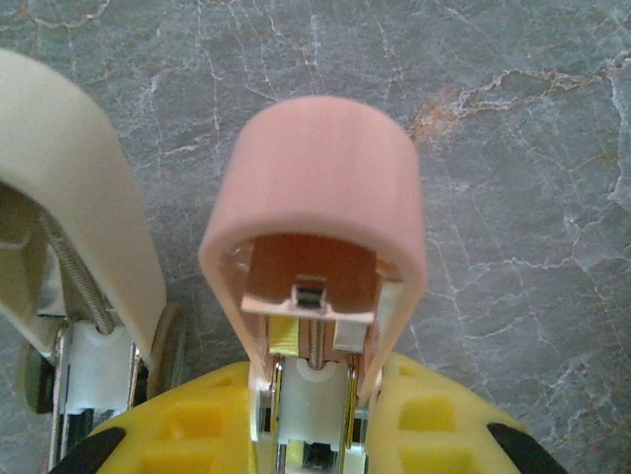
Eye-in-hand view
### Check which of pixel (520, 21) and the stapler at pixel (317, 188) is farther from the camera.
Pixel (520, 21)

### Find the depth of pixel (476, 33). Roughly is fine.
5 in

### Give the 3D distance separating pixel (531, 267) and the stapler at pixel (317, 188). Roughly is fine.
4 in

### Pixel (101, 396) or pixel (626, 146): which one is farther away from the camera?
Pixel (626, 146)

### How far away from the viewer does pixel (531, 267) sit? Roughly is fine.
5 in

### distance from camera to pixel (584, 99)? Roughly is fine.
5 in

